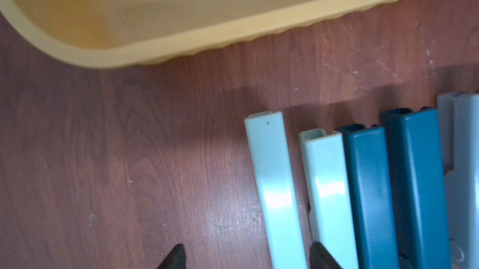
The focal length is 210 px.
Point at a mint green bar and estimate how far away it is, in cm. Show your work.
Position in the image: (266, 133)
Edge pixels: (261, 205), (295, 199)
Size in pixels = sqrt((295 - 261)^2 + (205 - 199)^2) = 35 px
Physical size ≈ 2.6 cm
Depth = focal length * physical size / size in pixels = 210 * 2.6 / 35 = 15.6 cm
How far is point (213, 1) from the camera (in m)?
0.168
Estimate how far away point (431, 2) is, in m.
0.176
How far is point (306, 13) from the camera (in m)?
0.104
